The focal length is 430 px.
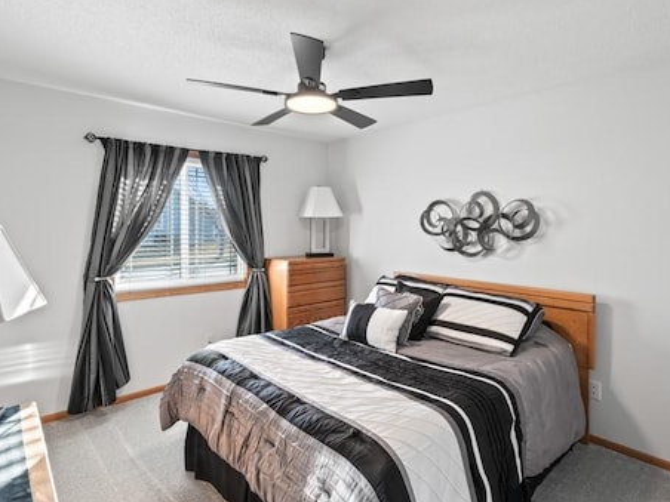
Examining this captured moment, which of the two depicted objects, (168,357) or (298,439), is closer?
(298,439)

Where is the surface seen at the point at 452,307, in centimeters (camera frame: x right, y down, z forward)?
(85, 40, 314)

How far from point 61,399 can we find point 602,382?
151 inches

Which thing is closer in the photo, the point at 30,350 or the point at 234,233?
the point at 30,350

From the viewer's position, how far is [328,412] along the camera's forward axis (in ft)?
6.29

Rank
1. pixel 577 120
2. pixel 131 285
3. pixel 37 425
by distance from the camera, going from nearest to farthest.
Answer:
pixel 37 425
pixel 577 120
pixel 131 285

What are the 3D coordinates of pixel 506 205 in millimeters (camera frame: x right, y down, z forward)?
(1315, -360, 3294)

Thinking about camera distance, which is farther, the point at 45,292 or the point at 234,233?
the point at 234,233

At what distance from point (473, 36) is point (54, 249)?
3.17m

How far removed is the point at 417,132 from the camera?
12.8 ft

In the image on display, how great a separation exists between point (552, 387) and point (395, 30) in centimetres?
218

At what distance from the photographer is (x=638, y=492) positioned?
2452 millimetres

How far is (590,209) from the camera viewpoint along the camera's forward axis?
2886mm

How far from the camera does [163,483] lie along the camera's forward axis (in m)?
2.47

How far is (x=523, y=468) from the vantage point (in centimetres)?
221

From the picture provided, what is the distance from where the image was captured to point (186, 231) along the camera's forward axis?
391 cm

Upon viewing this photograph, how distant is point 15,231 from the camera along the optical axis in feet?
9.79

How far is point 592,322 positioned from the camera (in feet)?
9.41

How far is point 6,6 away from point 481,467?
2948mm

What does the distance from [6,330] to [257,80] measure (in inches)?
96.4

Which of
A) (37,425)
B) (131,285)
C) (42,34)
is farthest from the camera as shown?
(131,285)

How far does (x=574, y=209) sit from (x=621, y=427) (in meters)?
1.44

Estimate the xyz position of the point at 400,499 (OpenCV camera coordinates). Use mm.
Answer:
(231, 870, 1559)
